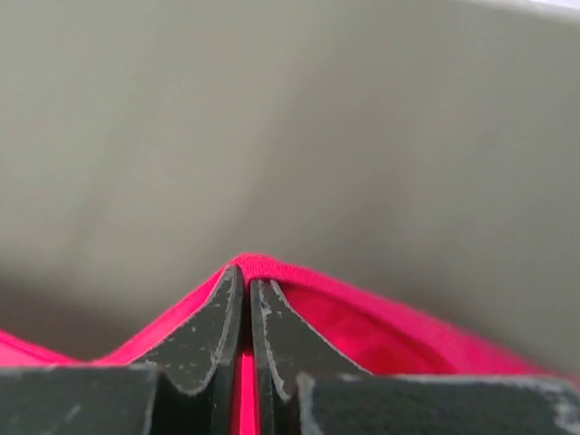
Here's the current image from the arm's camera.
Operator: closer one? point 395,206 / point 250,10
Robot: Point 395,206
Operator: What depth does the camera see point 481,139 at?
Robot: 23.8 cm
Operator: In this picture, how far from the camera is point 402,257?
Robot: 23.6 cm
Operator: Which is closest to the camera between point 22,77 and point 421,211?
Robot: Point 421,211
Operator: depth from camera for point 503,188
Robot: 23.1 cm
